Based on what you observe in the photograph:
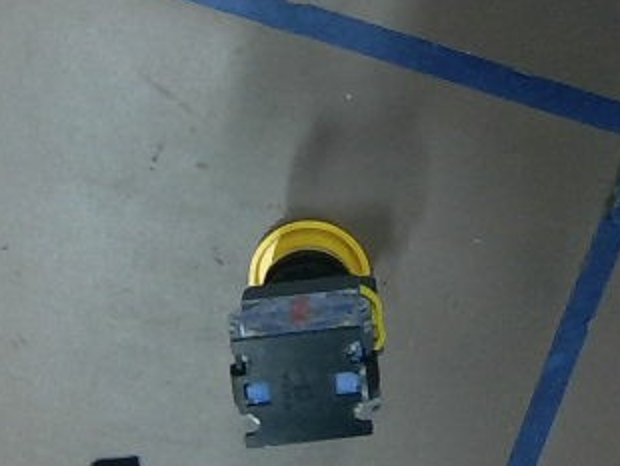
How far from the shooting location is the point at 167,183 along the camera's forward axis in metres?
0.296

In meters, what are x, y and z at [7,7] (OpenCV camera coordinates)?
(-0.092, -0.068, 0.279)

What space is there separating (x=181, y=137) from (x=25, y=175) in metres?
0.051

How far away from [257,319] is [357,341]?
0.027 metres

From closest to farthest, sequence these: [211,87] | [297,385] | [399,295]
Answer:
[297,385], [211,87], [399,295]

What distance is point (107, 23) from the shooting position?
28.0 centimetres

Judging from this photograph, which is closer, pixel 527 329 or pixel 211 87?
pixel 211 87

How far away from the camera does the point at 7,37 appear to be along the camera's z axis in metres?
0.282

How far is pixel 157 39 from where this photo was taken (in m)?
0.282

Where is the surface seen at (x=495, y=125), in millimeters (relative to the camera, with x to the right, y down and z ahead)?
(58, -34, 288)

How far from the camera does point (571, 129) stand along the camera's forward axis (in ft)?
0.946

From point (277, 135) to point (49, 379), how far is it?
113 mm

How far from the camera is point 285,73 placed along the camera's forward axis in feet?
0.933

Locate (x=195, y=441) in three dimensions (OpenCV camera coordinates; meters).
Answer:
(-0.039, 0.070, 0.326)

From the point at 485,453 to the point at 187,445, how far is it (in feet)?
0.334

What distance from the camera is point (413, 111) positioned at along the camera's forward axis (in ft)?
0.943

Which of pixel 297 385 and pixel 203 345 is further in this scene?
pixel 203 345

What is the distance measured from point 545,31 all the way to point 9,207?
0.582ft

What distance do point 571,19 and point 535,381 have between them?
122mm

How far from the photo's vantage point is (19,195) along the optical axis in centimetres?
29.8

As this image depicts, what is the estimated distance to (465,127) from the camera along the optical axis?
0.289 m

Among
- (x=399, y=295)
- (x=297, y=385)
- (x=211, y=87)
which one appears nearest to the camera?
(x=297, y=385)

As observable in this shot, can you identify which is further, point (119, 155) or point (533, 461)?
point (533, 461)
